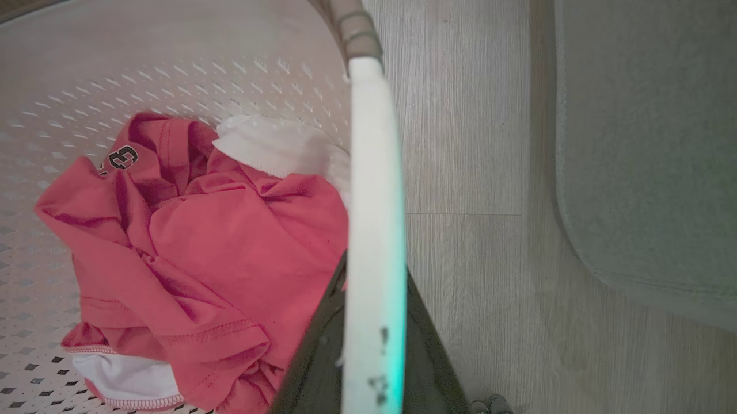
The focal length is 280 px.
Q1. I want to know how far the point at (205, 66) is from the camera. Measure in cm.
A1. About 16.6 centimeters from the camera.

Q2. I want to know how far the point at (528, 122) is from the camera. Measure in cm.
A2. About 37.4 centimeters from the camera.

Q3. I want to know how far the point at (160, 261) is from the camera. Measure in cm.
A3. About 16.3 centimeters from the camera.

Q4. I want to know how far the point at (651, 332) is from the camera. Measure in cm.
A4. About 35.0 centimeters from the camera.

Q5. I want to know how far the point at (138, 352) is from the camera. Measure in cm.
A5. About 16.8 centimeters from the camera.

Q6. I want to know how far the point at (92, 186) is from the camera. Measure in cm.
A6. About 17.0 centimeters from the camera.

